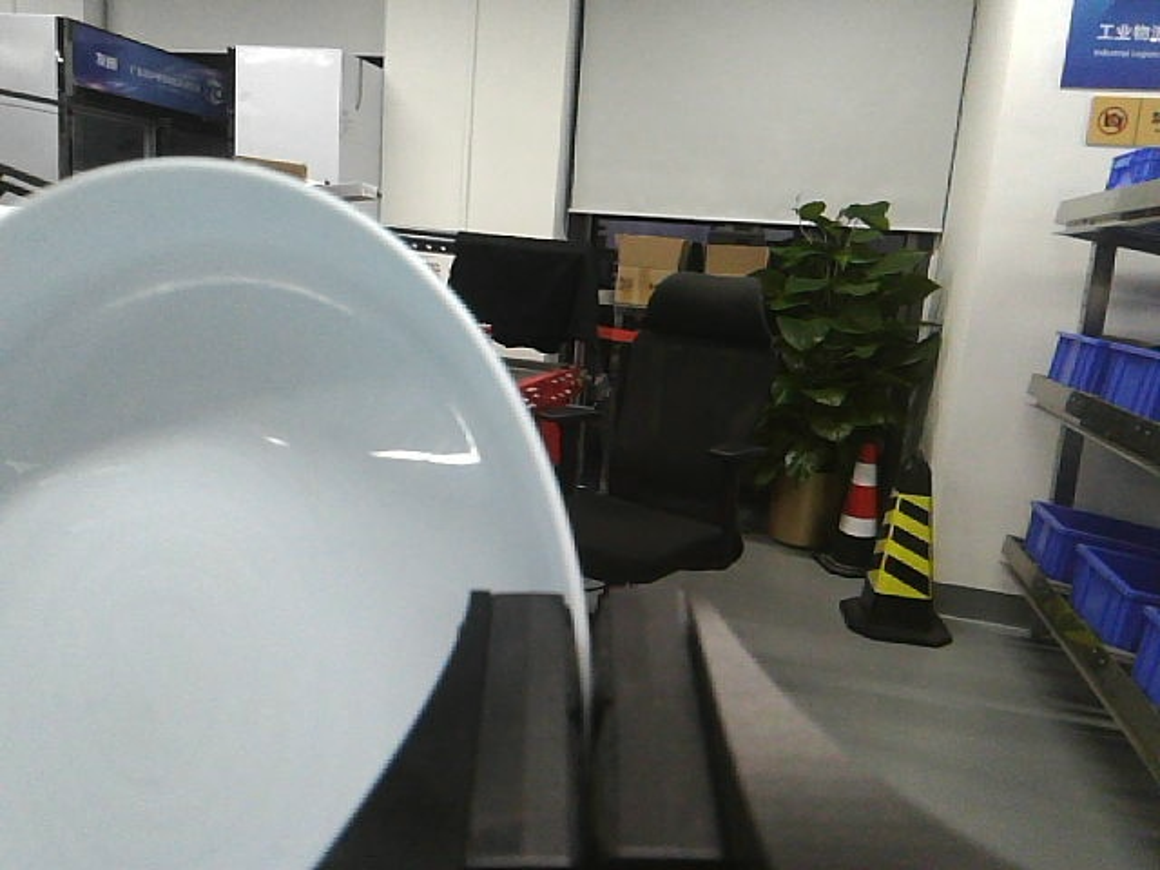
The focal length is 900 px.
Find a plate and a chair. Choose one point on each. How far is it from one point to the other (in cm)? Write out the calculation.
Plate: at (236, 542), depth ≈ 16.3 cm
Chair: at (669, 435), depth ≈ 243.7 cm
Gap in the image plane ≈ 31.3 cm
Depth gap = 243.7 - 16.3 = 227.4 cm
Distance = sqrt(gap in the image plane^2 + depth gap^2) = sqrt(31.3^2 + 227.4^2) = 229.5 cm
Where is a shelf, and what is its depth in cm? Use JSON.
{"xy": [1099, 307], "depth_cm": 247.8}
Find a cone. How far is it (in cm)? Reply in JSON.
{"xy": [901, 562], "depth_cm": 270.9}
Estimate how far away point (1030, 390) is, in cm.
263.7
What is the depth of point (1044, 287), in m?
2.622
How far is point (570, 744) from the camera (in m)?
0.083
